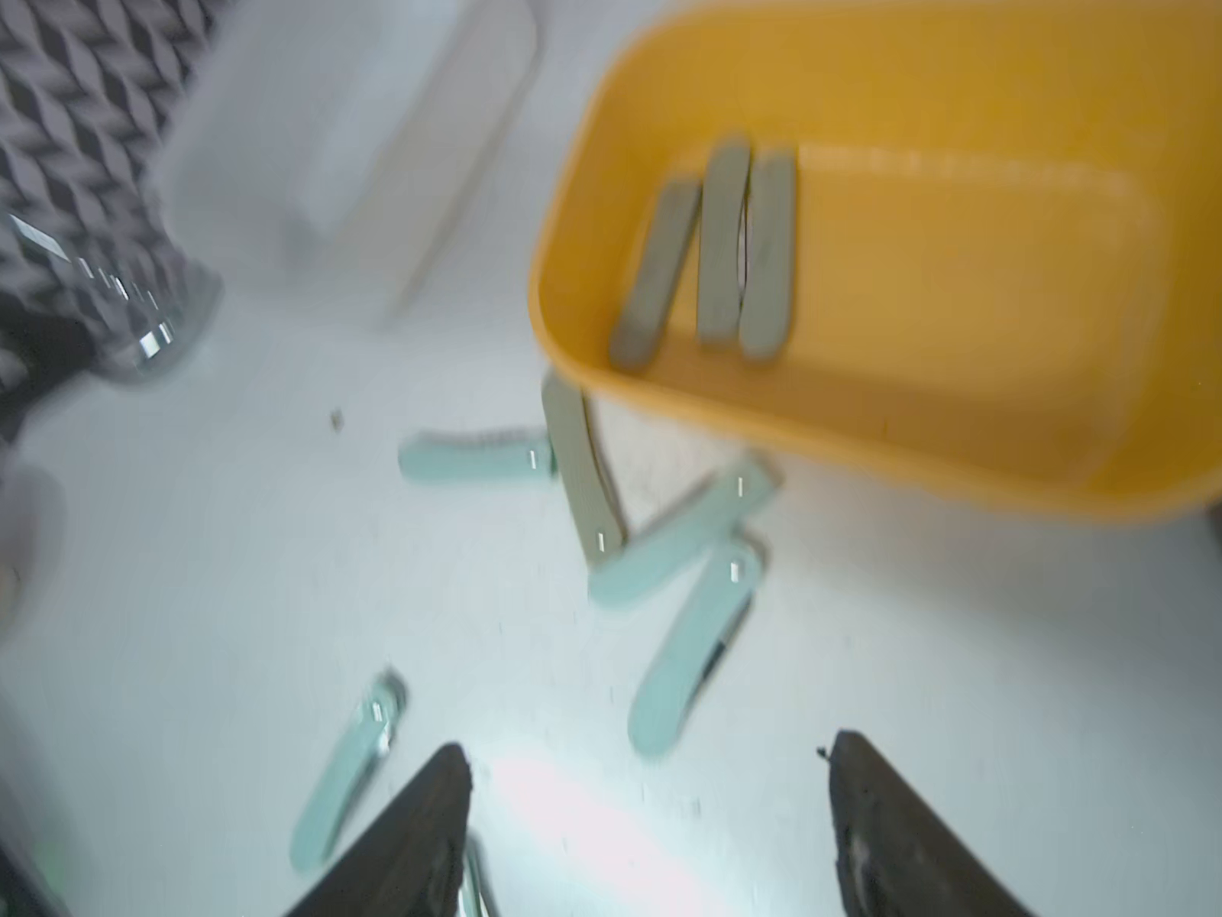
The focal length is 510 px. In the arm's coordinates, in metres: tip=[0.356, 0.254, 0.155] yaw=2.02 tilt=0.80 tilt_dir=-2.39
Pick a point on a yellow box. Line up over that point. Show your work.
Yellow box: at (1055, 281)
Going straight down, the gripper lands at: (701, 693)
Offset right in the image ≈ 0.149 m
Offset up in the image ≈ 0.149 m
Image right, in the arm's axes = (cos(yaw), sin(yaw)) = (cos(2.02), sin(2.02)) = (-0.434, 0.901)
Image up, in the arm's axes = (-sin(yaw), cos(yaw)) = (-0.901, -0.434)
Move = offset right × image right + offset up × image up = 0.149 × (-0.434, 0.901) + 0.149 × (-0.901, -0.434) = (-0.199, 0.070) m
Goal = tip + move = (0.356, 0.254) + (-0.199, 0.070) = (0.157, 0.324) m
Distance to move = √((-0.199)² + 0.070²) = 0.211 m
Lined up before the move (within 0.02 m)? 0.211 ≥ 0.02, so no
